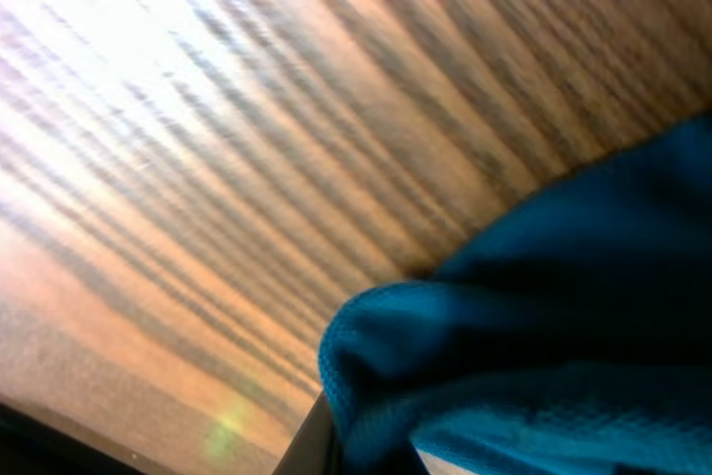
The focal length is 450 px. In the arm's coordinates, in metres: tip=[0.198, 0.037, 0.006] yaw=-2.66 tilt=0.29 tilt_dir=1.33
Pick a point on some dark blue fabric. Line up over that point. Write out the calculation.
Dark blue fabric: pixel (610, 327)
Where the gripper would land: (371, 334)
Gap right in the image ≈ 0.045 m
Gap up in the image ≈ 0.026 m
Image right, in the arm's axes = (cos(yaw), sin(yaw)) = (cos(-2.66), sin(-2.66)) = (-0.886, -0.463)
Image up, in the arm's axes = (-sin(yaw), cos(yaw)) = (0.463, -0.886)
Move = gap right × image right + gap up × image up = 0.045 × (-0.886, -0.463) + 0.026 × (0.463, -0.886) = (-0.028, -0.044) m
New position = tip + move = (0.198, 0.037) + (-0.028, -0.044) = (0.170, -0.007) m
Length of the move = √((-0.028)² + (-0.044)²) = 0.052 m
Lined up already (within 0.02 m)? 0.052 ≥ 0.02, so no
